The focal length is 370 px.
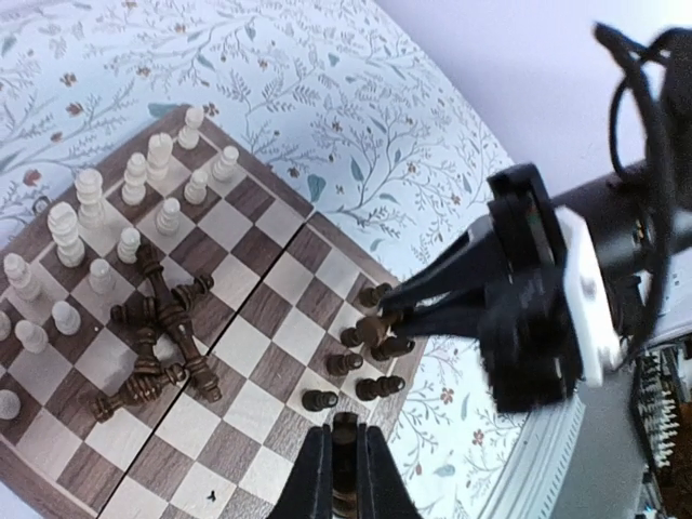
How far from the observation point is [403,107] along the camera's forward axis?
0.490 metres

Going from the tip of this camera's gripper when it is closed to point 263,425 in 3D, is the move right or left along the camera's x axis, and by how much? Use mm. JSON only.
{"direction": "left", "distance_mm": 50}

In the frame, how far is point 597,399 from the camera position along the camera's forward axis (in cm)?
49.3

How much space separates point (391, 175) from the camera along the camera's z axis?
0.409 m

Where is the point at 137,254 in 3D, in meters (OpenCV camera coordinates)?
(-0.122, 0.000, 0.197)

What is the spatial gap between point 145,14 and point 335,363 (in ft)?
1.357

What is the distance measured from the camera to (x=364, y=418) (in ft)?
0.806

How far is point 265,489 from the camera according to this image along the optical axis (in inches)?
7.50

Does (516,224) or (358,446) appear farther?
(516,224)

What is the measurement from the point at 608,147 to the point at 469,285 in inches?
23.81

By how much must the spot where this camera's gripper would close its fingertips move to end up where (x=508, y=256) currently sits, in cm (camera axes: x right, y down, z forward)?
(7.7, -5.1, 6.6)

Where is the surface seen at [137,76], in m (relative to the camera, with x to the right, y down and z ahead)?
(-0.193, -0.167, 0.282)

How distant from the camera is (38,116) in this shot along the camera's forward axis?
217mm

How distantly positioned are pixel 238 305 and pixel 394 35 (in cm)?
58.9

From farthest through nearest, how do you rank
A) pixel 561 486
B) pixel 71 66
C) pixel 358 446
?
pixel 561 486
pixel 71 66
pixel 358 446

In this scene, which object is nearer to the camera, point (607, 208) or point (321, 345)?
point (607, 208)

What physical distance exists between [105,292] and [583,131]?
73.9cm

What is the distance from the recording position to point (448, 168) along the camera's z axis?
48.5 centimetres

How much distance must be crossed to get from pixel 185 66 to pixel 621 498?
0.940 meters

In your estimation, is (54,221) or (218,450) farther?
(218,450)

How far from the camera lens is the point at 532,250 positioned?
0.153m

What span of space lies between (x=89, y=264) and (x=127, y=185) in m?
0.056

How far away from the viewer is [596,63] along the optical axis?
48.4 centimetres

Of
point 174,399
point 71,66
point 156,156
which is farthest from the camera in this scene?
point 71,66

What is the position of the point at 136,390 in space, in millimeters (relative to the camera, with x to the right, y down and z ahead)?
(-108, 72, 164)

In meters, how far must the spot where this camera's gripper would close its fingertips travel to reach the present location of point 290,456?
0.141

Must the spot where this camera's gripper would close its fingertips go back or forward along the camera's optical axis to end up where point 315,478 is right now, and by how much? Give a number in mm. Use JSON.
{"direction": "back", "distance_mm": 26}
